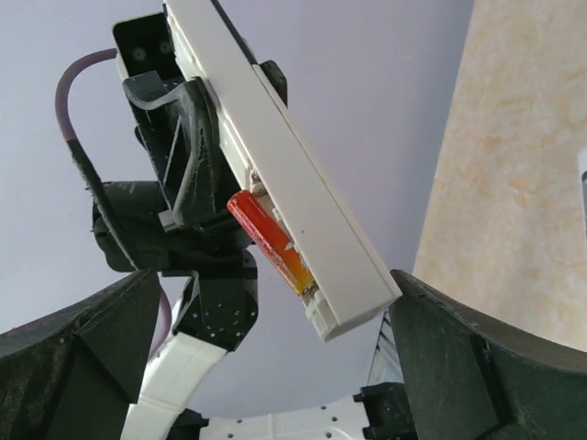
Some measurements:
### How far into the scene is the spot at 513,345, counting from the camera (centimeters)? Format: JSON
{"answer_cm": 8.1}

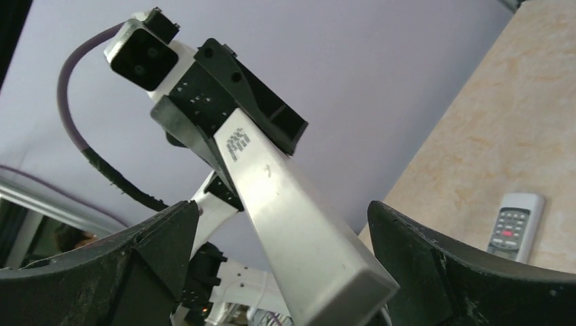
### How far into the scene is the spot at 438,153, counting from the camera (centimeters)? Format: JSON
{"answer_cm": 66.8}

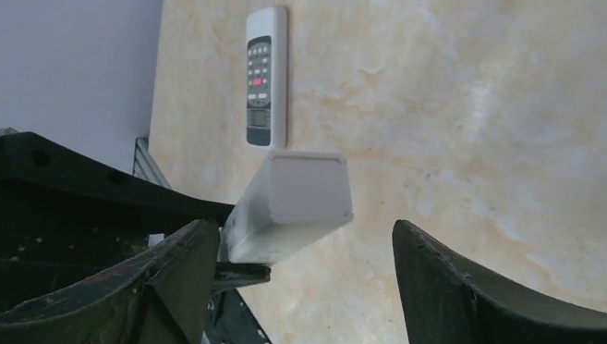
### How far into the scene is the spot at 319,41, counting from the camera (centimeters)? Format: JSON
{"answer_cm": 33.8}

